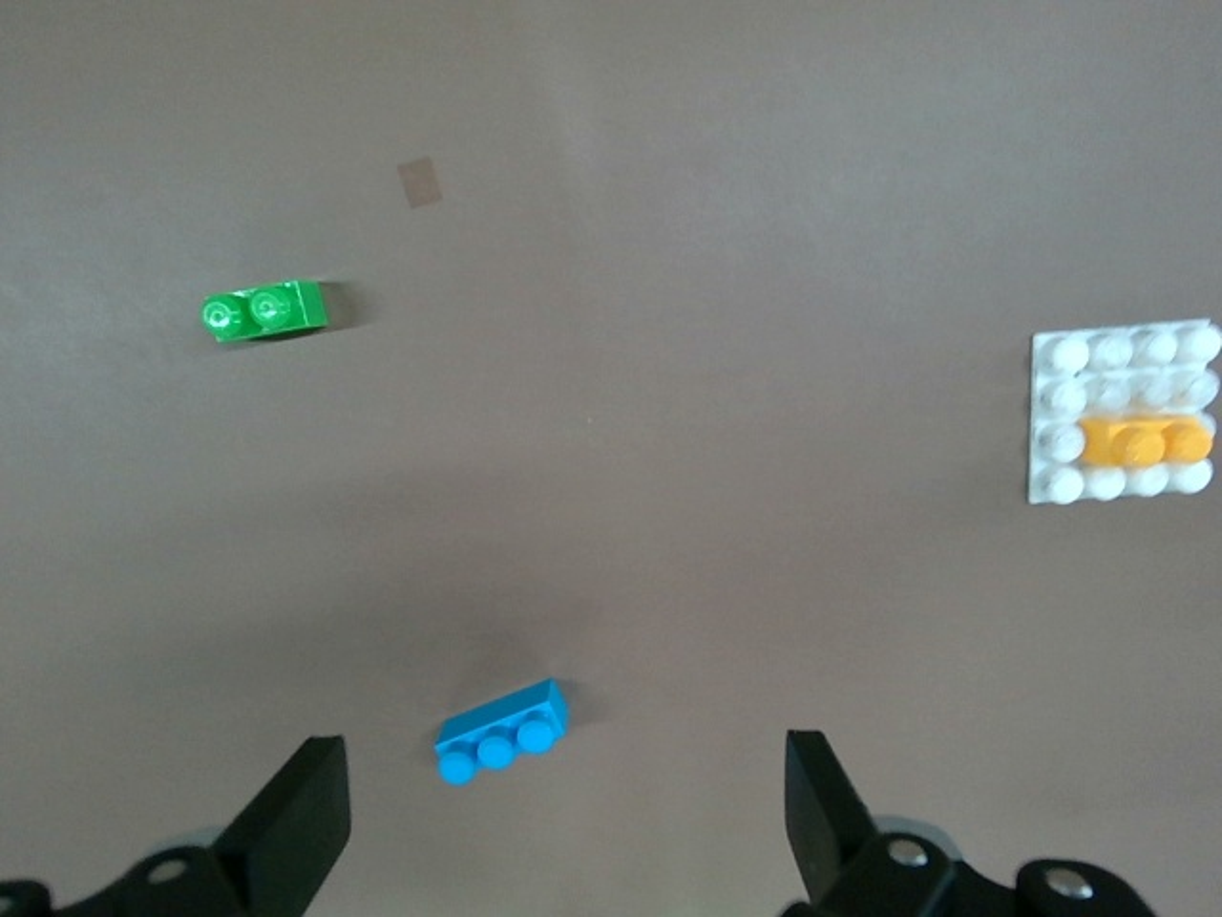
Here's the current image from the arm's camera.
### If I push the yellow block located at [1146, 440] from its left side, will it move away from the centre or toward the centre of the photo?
away from the centre

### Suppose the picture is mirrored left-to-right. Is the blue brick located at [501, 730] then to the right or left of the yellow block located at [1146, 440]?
right

